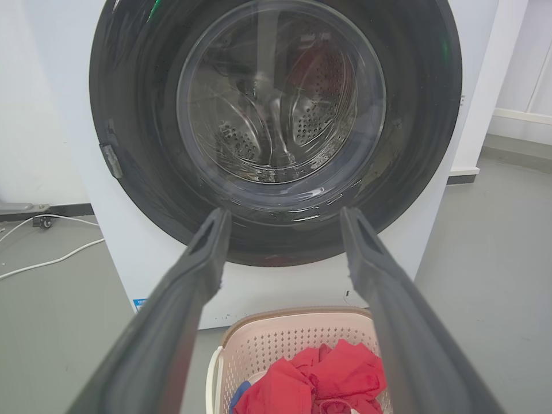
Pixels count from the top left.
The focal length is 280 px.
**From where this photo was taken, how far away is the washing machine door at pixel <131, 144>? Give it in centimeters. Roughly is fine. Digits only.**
38

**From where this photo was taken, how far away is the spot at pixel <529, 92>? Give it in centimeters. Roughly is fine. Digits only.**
145

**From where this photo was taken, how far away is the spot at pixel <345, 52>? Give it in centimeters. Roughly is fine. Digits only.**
39

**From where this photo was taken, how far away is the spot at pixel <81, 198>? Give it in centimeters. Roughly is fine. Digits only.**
109

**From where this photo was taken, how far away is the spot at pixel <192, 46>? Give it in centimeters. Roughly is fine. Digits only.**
37

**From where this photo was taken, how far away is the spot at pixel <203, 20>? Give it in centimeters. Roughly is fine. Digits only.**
34

